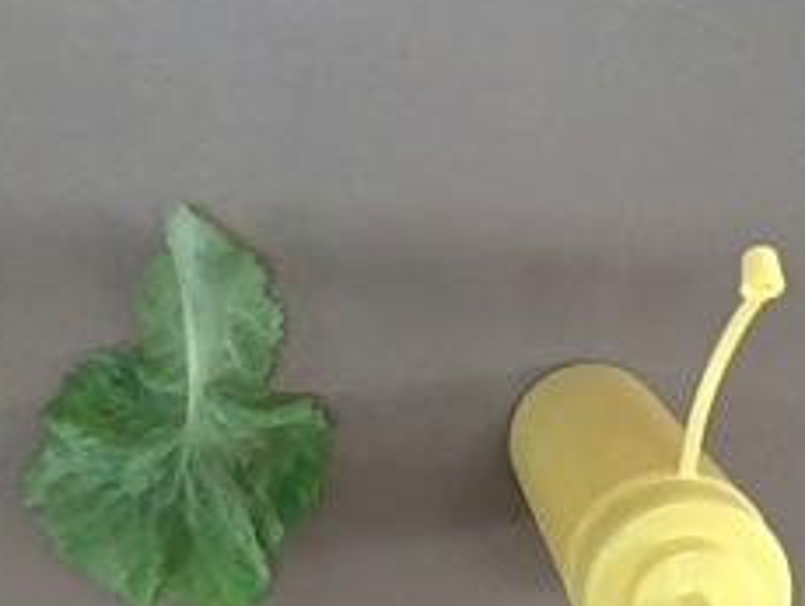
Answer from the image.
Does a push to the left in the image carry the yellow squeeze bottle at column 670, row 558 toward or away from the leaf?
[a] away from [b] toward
b
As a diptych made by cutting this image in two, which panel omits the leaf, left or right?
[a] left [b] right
b
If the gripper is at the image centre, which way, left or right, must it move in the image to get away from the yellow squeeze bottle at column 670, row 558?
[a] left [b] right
a
